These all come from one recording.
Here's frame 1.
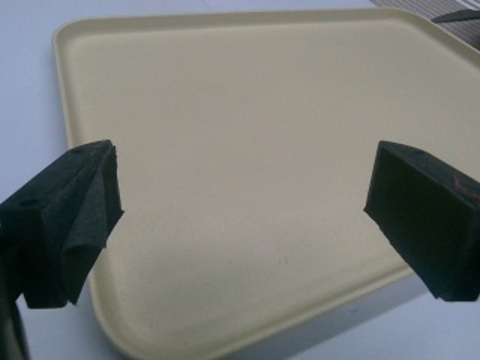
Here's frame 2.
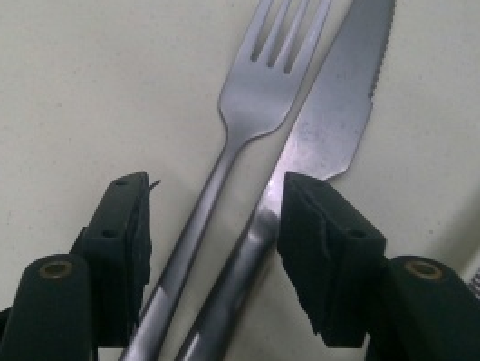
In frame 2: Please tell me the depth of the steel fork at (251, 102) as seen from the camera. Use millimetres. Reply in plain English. Maybe 132 mm.
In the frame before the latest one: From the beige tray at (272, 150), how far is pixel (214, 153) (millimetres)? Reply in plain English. It comes to 45 mm.
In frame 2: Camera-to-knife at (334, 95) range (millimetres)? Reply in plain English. Roughly 133 mm.
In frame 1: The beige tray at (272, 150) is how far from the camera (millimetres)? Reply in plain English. Close to 248 mm.
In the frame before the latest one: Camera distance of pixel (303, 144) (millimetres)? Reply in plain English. Approximately 258 mm.
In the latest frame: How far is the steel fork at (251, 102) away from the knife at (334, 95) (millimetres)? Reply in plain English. About 27 mm.
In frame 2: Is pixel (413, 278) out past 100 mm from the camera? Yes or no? no
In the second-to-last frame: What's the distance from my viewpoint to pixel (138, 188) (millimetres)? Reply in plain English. It's about 210 mm away.
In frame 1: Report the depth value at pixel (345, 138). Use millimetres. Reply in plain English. I'd say 269 mm.
